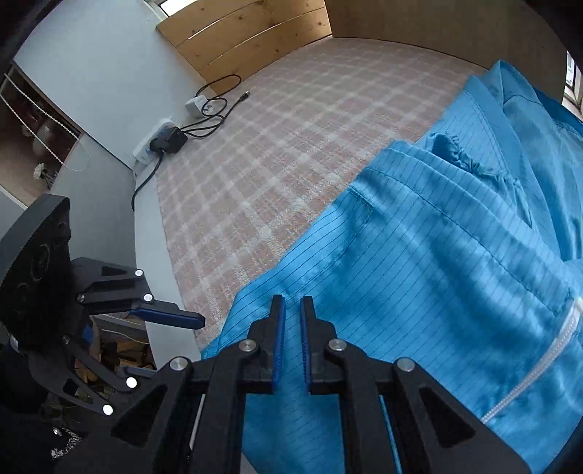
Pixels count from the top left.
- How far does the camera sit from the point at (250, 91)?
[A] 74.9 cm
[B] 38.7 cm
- B
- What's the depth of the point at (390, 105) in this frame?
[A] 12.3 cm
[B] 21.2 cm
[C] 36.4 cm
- B
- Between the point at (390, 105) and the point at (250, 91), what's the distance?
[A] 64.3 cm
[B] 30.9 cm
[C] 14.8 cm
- B
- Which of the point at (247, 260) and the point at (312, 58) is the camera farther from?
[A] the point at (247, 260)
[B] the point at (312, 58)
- B
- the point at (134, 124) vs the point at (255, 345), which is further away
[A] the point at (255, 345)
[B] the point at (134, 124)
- B
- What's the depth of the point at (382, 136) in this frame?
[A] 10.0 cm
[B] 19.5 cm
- B
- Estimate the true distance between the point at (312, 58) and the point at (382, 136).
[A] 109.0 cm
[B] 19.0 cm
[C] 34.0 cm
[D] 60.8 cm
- C
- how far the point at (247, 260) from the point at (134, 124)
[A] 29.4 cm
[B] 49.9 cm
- B
